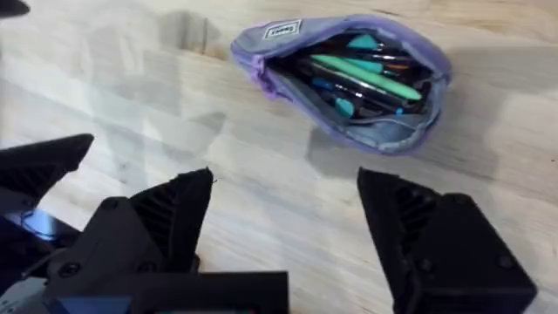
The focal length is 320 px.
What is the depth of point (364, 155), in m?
0.360
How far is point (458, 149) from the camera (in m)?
0.323
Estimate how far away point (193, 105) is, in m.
0.436
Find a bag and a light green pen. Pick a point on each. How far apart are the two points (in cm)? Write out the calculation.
Bag: at (343, 78), depth ~ 31.6 cm
Light green pen: at (366, 78), depth ~ 30.7 cm
Offset across the image ~ 2.0 cm
Depth offset = 31.6 - 30.7 = 0.9 cm
Straight-line distance = sqrt(offset across the image**2 + depth offset**2) = sqrt(2.0**2 + 0.9**2) = 2.2 cm
